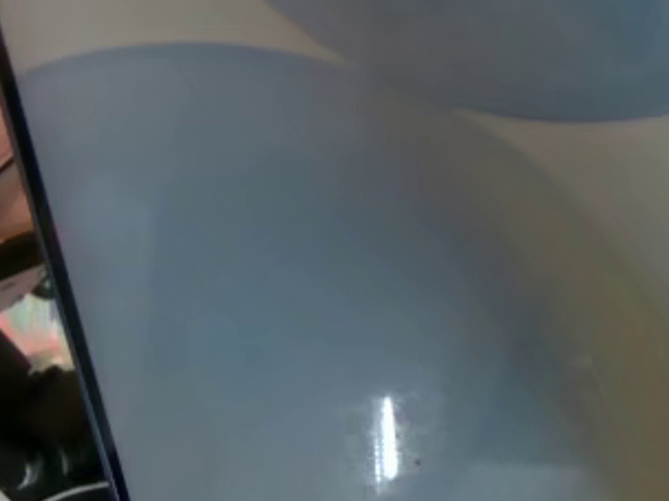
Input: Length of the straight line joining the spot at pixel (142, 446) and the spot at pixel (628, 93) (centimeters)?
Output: 6.5
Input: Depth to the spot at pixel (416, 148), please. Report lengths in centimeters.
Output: 6.8
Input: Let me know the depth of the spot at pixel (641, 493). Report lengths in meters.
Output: 0.075
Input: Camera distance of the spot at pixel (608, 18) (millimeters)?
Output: 61
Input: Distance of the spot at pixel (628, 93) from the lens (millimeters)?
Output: 62
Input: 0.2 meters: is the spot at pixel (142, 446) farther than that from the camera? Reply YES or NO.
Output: NO
